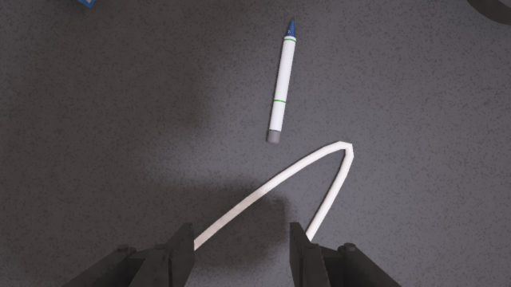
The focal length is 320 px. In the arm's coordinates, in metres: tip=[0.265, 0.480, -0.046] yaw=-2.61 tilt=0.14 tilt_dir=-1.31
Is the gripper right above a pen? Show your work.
Pen: pixel (282, 85)
Going straight down, the gripper lands at: (243, 225)
Gap right in the picture ≈ 0.026 m
Gap up in the picture ≈ 0.091 m
Picture right, in the arm's axes = (cos(yaw), sin(yaw)) = (cos(-2.61), sin(-2.61)) = (-0.862, -0.507)
Picture up, in the arm's axes = (-sin(yaw), cos(yaw)) = (0.507, -0.862)
Move = gap right * picture right + gap up * picture up = 0.026 * (-0.862, -0.507) + 0.091 * (0.507, -0.862) = (0.024, -0.092) m
New position = tip + move = (0.265, 0.480) + (0.024, -0.092) = (0.289, 0.388) m
Length of the move = sqrt(0.024^2 + (-0.092)^2) = 0.095 m
Lined up (within 0.02 m)? 0.095 >= 0.02, so no
